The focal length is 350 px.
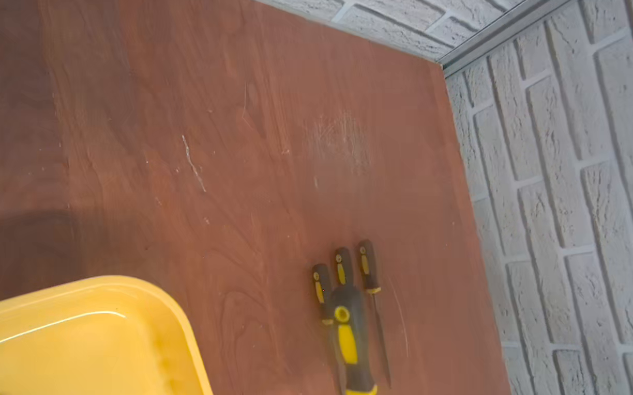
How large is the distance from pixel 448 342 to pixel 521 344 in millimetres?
221

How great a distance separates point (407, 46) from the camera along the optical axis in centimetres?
62.0

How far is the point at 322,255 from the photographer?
1.290 ft

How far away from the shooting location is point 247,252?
33.8 cm

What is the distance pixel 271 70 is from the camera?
0.42 meters

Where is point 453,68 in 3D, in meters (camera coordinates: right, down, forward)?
(0.255, -0.219, 0.684)

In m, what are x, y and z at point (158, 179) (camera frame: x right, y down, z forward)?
(-0.139, -0.013, 0.307)

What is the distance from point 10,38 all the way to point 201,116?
0.477 ft

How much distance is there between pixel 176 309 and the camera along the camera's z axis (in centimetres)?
22.2

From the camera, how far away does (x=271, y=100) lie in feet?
1.34

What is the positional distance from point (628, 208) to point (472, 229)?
20.7 cm

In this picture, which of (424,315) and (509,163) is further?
(509,163)

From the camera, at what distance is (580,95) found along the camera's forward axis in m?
0.56

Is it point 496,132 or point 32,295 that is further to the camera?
point 496,132

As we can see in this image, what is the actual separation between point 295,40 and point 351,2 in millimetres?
113

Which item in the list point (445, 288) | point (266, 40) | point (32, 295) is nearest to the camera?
point (32, 295)

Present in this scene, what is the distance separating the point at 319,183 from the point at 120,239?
0.725 ft

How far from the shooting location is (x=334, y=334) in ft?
1.21

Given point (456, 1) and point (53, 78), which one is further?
point (456, 1)

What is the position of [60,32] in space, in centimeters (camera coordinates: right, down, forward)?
(-20.8, -12.3, 29.6)

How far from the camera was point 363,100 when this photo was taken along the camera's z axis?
0.51 metres

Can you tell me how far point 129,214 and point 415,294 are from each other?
0.36 metres

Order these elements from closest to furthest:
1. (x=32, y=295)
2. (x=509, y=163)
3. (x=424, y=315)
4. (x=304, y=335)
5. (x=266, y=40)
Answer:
(x=32, y=295) → (x=304, y=335) → (x=266, y=40) → (x=424, y=315) → (x=509, y=163)
